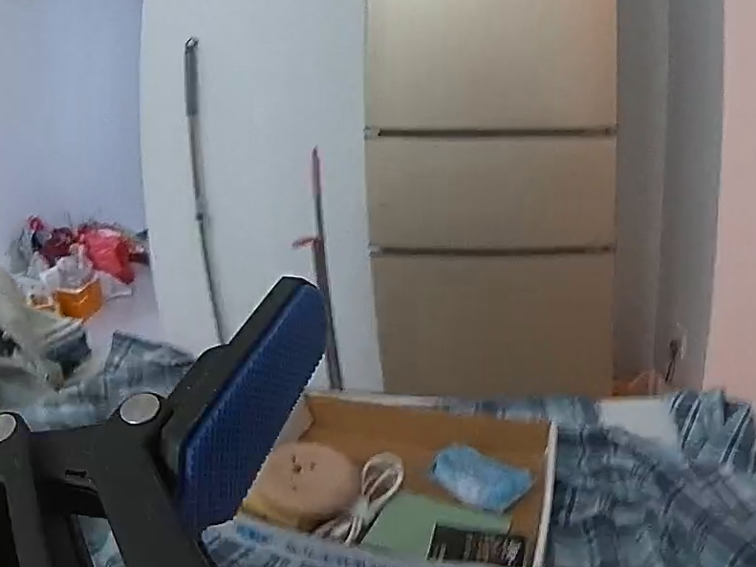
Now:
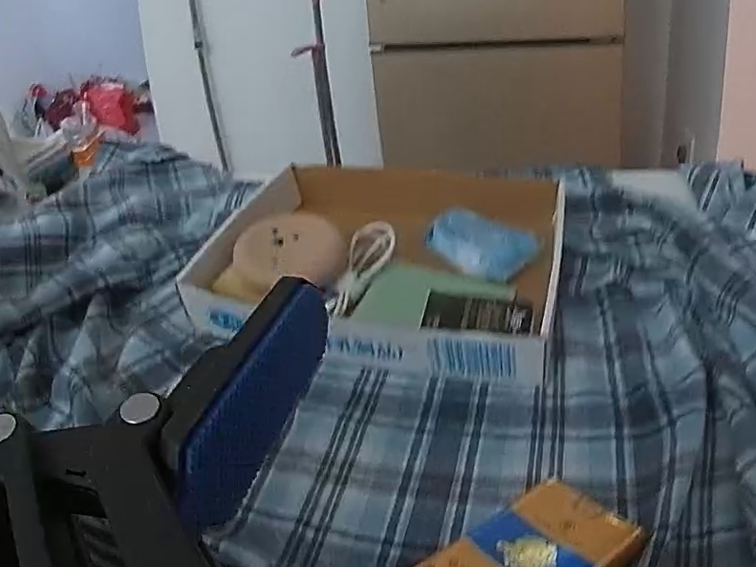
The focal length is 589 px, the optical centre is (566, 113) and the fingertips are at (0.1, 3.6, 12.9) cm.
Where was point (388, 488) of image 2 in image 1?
out of view
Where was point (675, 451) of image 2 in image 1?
out of view
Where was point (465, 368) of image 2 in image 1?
out of view
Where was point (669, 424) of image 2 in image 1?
out of view
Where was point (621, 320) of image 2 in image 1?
[604, 550]
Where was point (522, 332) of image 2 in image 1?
[516, 564]
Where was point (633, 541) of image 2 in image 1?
out of view
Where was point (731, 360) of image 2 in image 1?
out of view
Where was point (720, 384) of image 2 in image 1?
out of view
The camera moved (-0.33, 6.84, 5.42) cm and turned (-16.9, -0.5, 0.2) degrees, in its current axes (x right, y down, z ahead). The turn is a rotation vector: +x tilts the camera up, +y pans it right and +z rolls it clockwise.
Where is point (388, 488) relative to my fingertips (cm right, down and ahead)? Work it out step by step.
In image 1: out of view, so can't triangulate
Depth by eye ≈ 23.2 cm
Right of the camera ≈ -8.6 cm
Down from the camera ≈ 18.1 cm
Offset = (right, down, depth) - fingertips = (-8.6, 18.1, 23.2) - (0.1, 3.6, 12.9) = (-8.7, 14.5, 10.3) cm
Would the fingertips close on that exact spot? no
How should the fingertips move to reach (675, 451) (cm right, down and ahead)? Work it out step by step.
In image 1: out of view, so can't triangulate
Depth by eye ≈ 24.5 cm
Right of the camera ≈ 5.2 cm
Down from the camera ≈ 16.2 cm
Offset = (right, down, depth) - fingertips = (5.2, 16.2, 24.5) - (0.1, 3.6, 12.9) = (5.1, 12.6, 11.6) cm
Would the fingertips close on that exact spot? no
